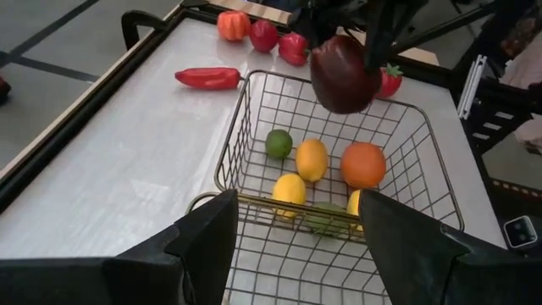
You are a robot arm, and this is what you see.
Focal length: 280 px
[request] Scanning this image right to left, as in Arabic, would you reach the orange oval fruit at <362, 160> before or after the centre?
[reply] before
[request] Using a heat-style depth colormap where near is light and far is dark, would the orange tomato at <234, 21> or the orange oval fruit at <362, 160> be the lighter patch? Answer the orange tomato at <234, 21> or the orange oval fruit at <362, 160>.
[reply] the orange oval fruit
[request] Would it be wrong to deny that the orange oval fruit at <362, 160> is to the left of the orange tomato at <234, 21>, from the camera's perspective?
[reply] no
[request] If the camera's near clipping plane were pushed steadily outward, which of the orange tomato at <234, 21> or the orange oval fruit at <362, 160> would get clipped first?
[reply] the orange oval fruit
